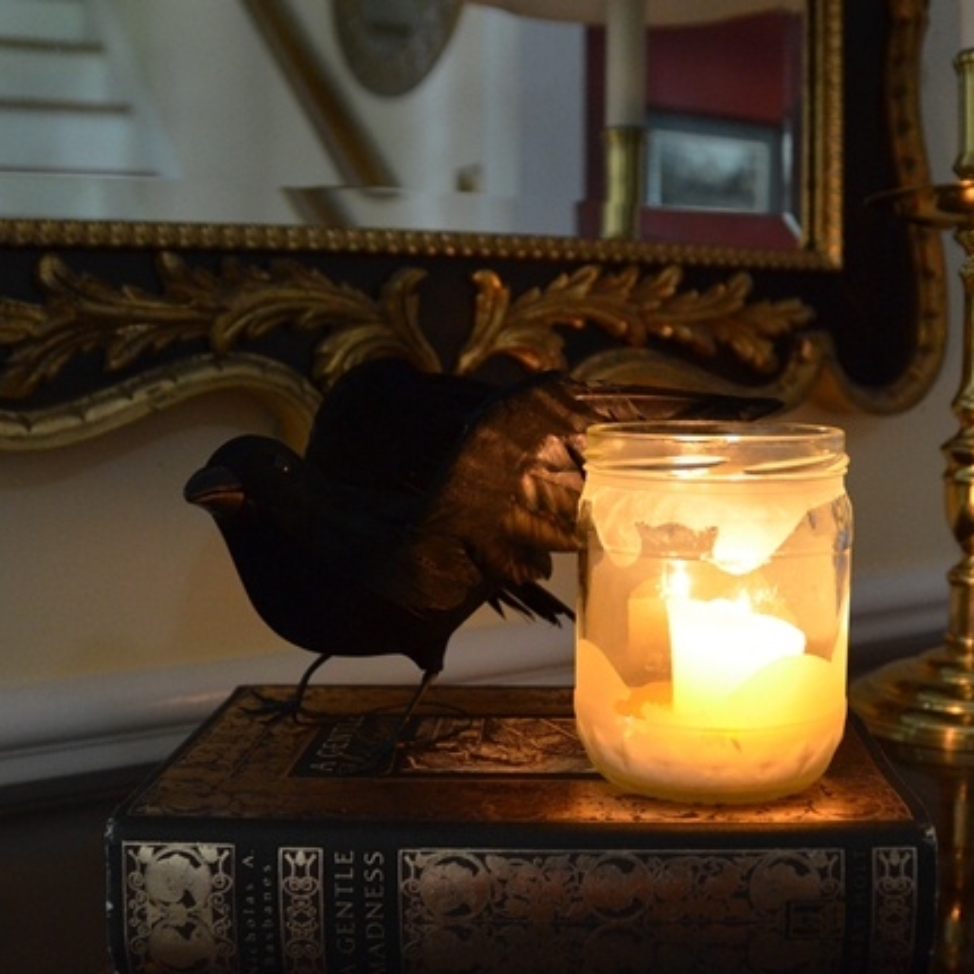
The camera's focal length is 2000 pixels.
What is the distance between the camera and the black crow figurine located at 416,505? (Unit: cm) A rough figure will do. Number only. 64
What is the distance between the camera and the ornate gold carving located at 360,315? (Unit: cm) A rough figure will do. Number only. 80
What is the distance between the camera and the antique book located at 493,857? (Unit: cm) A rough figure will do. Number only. 55
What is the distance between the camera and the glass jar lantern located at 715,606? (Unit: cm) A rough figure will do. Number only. 60
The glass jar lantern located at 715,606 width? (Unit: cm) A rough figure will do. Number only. 8
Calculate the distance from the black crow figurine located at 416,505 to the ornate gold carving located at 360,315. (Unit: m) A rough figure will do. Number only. 0.18
